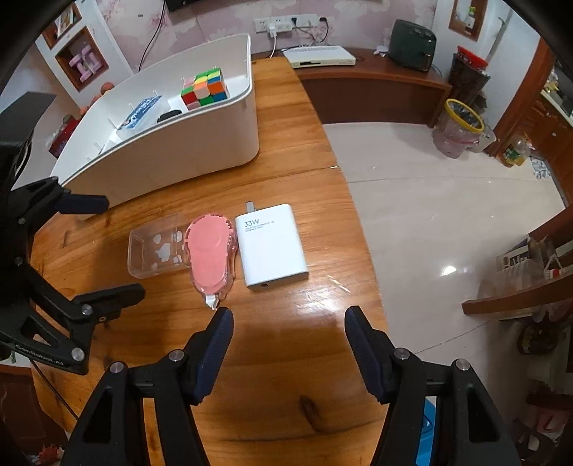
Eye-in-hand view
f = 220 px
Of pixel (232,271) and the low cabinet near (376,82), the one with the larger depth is the low cabinet near (376,82).
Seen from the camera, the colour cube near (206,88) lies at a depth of 19.5 cm.
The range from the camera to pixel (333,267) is 16.9 cm.
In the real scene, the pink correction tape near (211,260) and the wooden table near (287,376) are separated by 10.5 cm, point to point.
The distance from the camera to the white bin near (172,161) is 17.2 cm.
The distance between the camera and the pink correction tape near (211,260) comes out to 16.3 cm.
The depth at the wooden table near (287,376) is 14.6 cm.
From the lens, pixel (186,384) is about 6.2 cm away.
